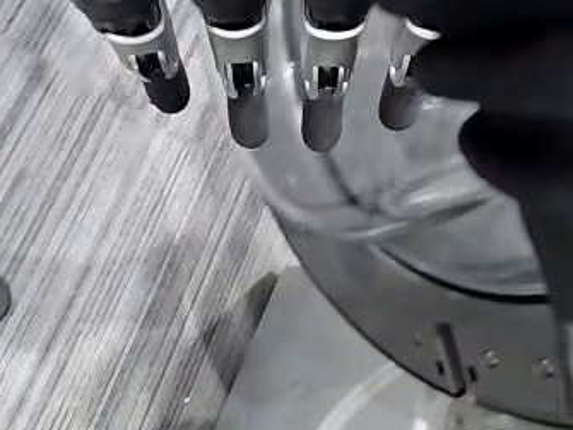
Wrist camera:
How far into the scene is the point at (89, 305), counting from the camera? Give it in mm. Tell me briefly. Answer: Relative to the camera, the point at (89, 305) sits at a depth of 553mm.
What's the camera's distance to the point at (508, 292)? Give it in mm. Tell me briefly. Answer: Looking through the camera, the point at (508, 292) is about 267mm away.
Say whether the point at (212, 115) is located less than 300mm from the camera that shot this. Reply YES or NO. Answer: NO
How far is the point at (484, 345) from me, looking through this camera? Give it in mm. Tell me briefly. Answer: The camera sees the point at (484, 345) at a depth of 287mm.
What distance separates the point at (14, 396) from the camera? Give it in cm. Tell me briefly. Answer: The distance between the lens and the point at (14, 396) is 52.1cm.
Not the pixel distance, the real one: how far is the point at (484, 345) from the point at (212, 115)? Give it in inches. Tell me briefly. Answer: The vector from the point at (484, 345) to the point at (212, 115) has a length of 16.8in.
